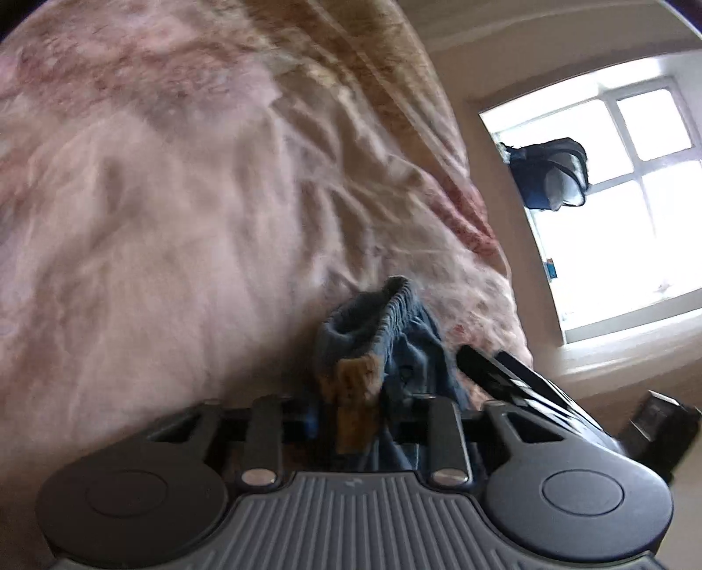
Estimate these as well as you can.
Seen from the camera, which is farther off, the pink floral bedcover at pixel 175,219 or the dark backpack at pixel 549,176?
the dark backpack
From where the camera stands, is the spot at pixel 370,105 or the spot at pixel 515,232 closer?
the spot at pixel 370,105
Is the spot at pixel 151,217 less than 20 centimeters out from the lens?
yes
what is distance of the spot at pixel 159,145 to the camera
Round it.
around 11 centimeters
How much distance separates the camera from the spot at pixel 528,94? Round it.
around 111 centimeters
